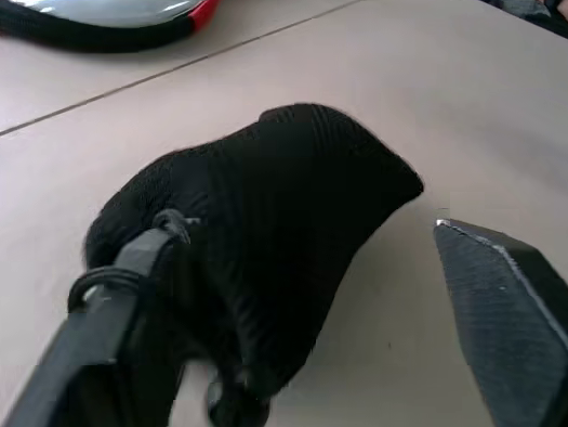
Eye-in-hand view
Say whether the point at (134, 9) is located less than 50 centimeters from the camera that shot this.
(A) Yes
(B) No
A

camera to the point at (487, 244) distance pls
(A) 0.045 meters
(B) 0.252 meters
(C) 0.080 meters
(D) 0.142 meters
C

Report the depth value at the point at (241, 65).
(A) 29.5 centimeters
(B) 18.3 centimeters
A

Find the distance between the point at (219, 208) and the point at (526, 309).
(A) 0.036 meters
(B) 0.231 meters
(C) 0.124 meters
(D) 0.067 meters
D

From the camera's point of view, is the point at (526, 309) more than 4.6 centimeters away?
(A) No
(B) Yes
B

